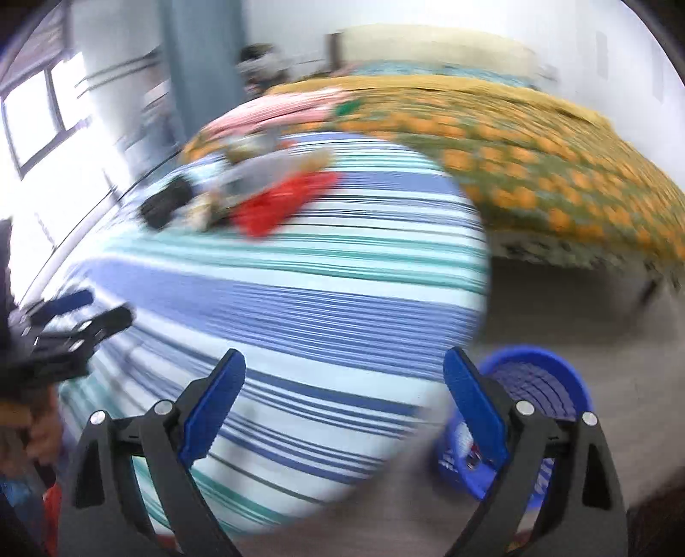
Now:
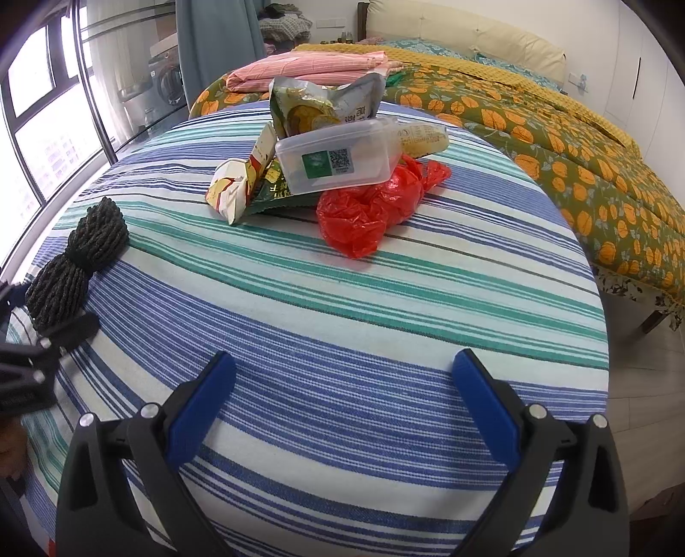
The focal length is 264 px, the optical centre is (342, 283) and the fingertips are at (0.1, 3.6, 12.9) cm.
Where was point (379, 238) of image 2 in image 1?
[270, 225]
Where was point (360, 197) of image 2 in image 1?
[260, 202]
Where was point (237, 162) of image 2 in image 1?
[206, 195]
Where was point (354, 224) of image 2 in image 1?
[254, 218]
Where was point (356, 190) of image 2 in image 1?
[256, 200]
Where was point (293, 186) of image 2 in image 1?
[228, 203]
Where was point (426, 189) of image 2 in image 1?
[316, 192]
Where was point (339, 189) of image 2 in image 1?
[249, 200]
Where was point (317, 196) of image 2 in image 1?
[240, 206]
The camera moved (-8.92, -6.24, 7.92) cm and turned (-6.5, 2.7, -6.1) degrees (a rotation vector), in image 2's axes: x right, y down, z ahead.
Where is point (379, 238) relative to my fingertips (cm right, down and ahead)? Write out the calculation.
Match in image 1: (270, 225)
Lens distortion: small
Corrected for the turn = (270, 225) rotated by (6.5, -2.7, 6.1) degrees = (262, 183)
Parallax in x = 262 − 379 = -117 px
Pixels from centre = 262 − 342 = -80 px
Depth = (focal length × move right − pixels from centre × move ahead) / parallax = (264 × (-8.92) − (-80) × 7.92) / (-117) = (-2354.88 − (-633.6)) / (-117) = -1721.28 / (-117) = 14.7 cm
Right of the camera = (x − centre x) × depth / focal length = (379 − 342) × 14.7 / 264 = 2.1 cm
Down from the camera = (y − centre y) × depth / focal length = (238 − 283) × 14.7 / 264 = -2.5 cm
Offset = (right, down, depth) − fingertips = (2.1, -2.5, 14.7) − (0.1, 3.6, 12.9) = (2.0, -6.1, 1.8) cm
Would closing now pinch that exact spot? no
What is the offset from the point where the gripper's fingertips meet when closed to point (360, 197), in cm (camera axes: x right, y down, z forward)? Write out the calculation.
Match in image 1: (260, 202)
Lens distortion: too large to triangulate
Depth ≈ 13.7 cm
Right of the camera ≈ 1.0 cm
Down from the camera ≈ -4.7 cm
Offset = (right, down, depth) − fingertips = (1.0, -4.7, 13.7) − (0.1, 3.6, 12.9) = (0.9, -8.3, 0.8) cm
Would closing now pinch that exact spot? no
